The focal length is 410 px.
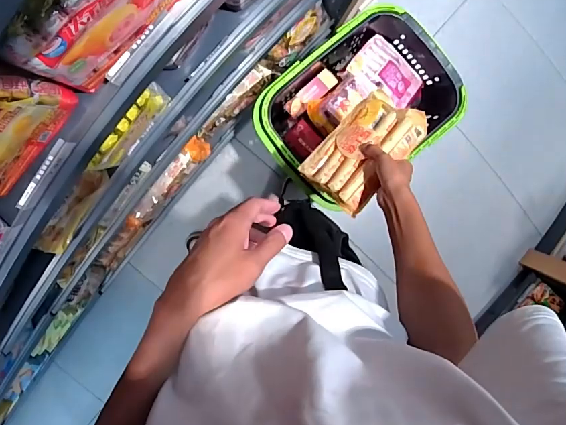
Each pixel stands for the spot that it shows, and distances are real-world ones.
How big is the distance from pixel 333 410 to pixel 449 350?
0.744 ft

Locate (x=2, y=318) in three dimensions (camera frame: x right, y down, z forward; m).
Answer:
(-0.601, 0.218, 0.718)

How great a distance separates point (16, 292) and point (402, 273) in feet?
2.40

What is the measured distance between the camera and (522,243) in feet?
5.09

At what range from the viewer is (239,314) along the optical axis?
0.34m

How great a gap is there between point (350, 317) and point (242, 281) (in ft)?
0.34

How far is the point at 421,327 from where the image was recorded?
42.7 centimetres

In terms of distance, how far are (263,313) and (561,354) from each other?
241 millimetres

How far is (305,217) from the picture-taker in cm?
63.7

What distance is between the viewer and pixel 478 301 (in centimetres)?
163.3

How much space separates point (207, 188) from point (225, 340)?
3.757 ft

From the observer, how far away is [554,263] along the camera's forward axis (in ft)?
4.55

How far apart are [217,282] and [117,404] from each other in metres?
0.15

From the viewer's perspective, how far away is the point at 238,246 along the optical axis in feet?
1.18

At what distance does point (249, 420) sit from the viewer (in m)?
0.26

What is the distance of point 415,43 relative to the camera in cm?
101.2

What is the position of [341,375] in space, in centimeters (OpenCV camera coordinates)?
(4.4, 11.5, 27.7)

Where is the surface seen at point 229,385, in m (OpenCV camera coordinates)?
(-0.040, 0.137, 0.305)
